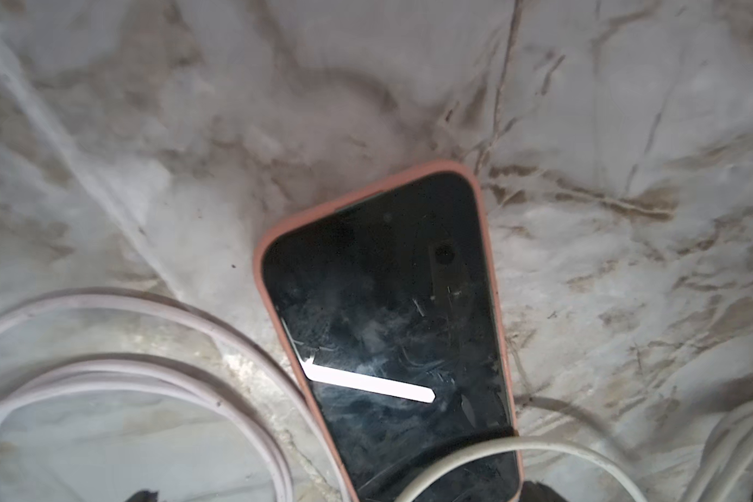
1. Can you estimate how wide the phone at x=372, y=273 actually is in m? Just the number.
0.073
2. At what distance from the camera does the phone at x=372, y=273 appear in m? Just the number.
0.116
